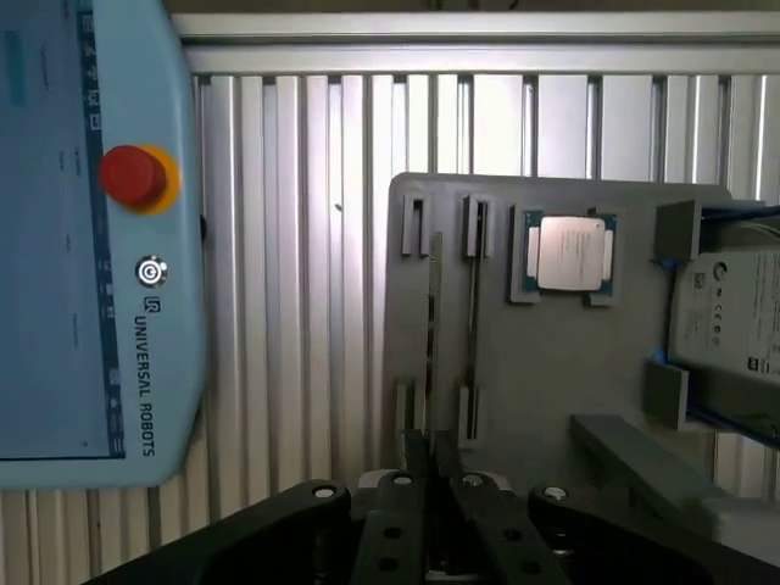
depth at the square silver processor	276 millimeters
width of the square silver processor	48 millimeters
